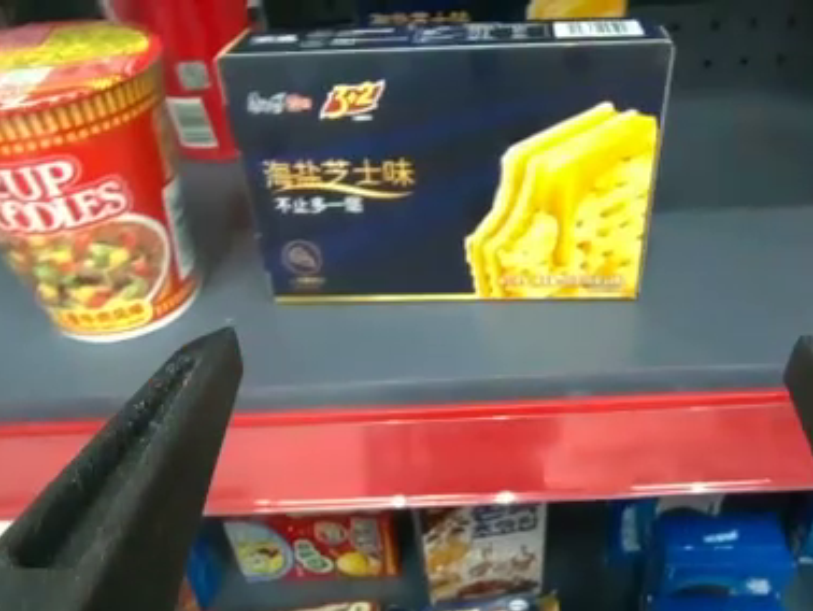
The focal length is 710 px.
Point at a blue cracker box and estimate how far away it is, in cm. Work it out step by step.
Location: (450, 140)
Edge pixels: (242, 162), (657, 158)
Apparent span = √((657 - 242)² + (162 - 158)²) = 415 px
True span ≈ 15.5 cm
Distance = focal length · true span / apparent span = 710 · 15.5 / 415 = 26.5 cm
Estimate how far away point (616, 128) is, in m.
0.25
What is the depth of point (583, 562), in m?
0.67
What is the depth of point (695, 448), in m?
0.27
